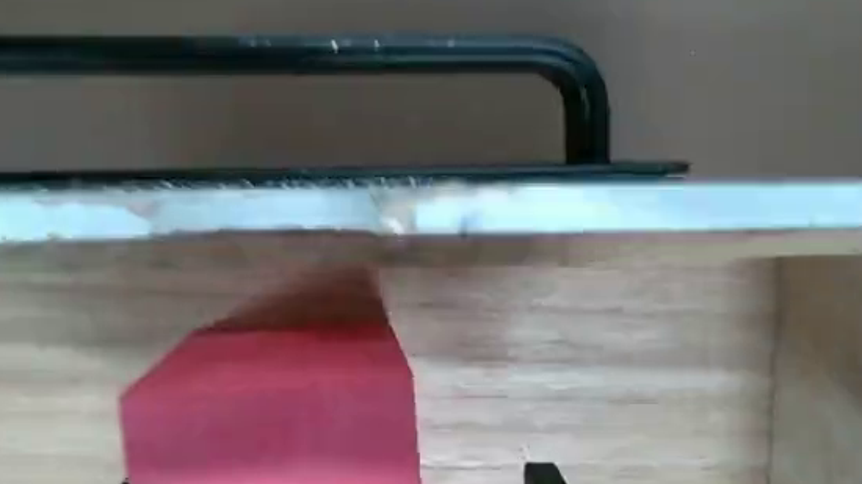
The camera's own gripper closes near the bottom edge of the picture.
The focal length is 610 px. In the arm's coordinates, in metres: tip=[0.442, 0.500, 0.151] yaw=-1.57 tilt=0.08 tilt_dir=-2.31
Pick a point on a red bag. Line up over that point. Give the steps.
Red bag: at (275, 464)
Going straight down, the gripper lands at: (351, 467)
Error right in the picture ≈ -0.014 m
Error up in the picture ≈ 0.022 m
Picture right, in the arm's axes = (cos(yaw), sin(yaw)) = (cos(-1.57), sin(-1.57)) = (0.001, -1.000)
Picture up, in the arm's axes = (-sin(yaw), cos(yaw)) = (1.000, 0.001)
Move = error right · picture right + error up · picture up = -0.014 · (0.001, -1.000) + 0.022 · (1.000, 0.001) = (0.022, 0.014) m
Target = tip + move = (0.442, 0.500) + (0.022, 0.014) = (0.464, 0.514) m
Length of the move = √(0.022² + 0.014²) = 0.026 m
Lined up already (within 0.02 m)? 0.026 ≥ 0.02, so no
